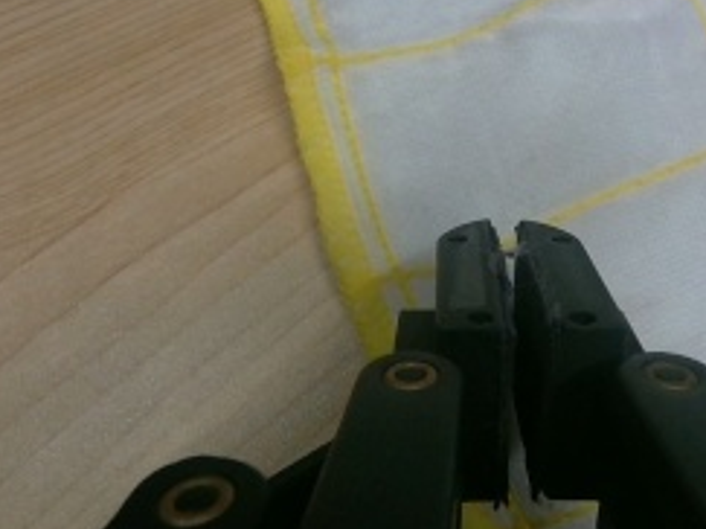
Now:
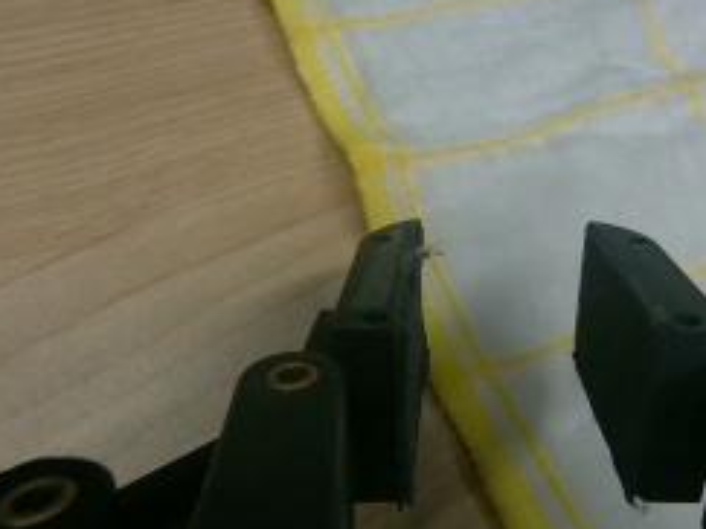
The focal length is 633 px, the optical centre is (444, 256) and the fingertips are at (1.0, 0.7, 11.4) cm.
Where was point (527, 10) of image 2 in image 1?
out of view
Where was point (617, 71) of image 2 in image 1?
out of view
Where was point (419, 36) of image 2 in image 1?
out of view
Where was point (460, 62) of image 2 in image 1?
out of view
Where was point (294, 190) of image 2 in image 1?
[271, 133]
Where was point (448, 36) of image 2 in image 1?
out of view
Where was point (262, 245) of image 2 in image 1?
[247, 195]
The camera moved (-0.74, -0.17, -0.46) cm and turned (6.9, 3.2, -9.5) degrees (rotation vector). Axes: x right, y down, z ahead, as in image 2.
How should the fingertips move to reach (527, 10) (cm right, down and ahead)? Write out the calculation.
Same point in image 1: out of view, so can't triangulate
Depth ≈ 17.4 cm
Right of the camera = (x - centre x) × depth / focal length = (527 - 444) × 17.4 / 633 = 2.3 cm
Down from the camera = (y - centre y) × depth / focal length = (10 - 256) × 17.4 / 633 = -6.8 cm
From the fingertips = (right, down, depth) - fingertips = (2.3, -6.8, 17.4) - (1.0, 0.7, 11.4) = (1.3, -7.5, 6.0) cm
If I closed now, would that point be between the fingertips? no
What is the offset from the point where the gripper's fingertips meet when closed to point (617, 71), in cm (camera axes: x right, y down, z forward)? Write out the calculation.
Same point in image 1: out of view, so can't triangulate
Depth ≈ 16.7 cm
Right of the camera = (x - centre x) × depth / focal length = (617 - 444) × 16.7 / 633 = 4.6 cm
Down from the camera = (y - centre y) × depth / focal length = (71 - 256) × 16.7 / 633 = -4.9 cm
From the fingertips = (right, down, depth) - fingertips = (4.6, -4.9, 16.7) - (1.0, 0.7, 11.4) = (3.6, -5.6, 5.3) cm
If I closed now, would that point be between the fingertips? no
